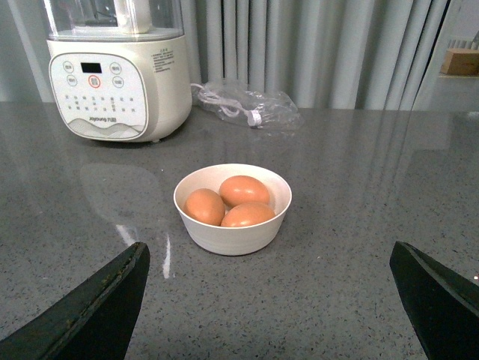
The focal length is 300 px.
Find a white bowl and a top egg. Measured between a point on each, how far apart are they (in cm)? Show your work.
White bowl: at (220, 240), depth ≈ 26.9 cm
Top egg: at (240, 189), depth ≈ 32.5 cm
Difference in the image plane ≈ 4.8 cm
Depth difference = 32.5 - 26.9 = 5.6 cm
Distance = √(difference in the image plane² + depth difference²) = √(4.8² + 5.6²) = 7.4 cm
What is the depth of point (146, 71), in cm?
43.5
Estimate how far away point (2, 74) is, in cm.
73.4
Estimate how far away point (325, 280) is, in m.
0.267
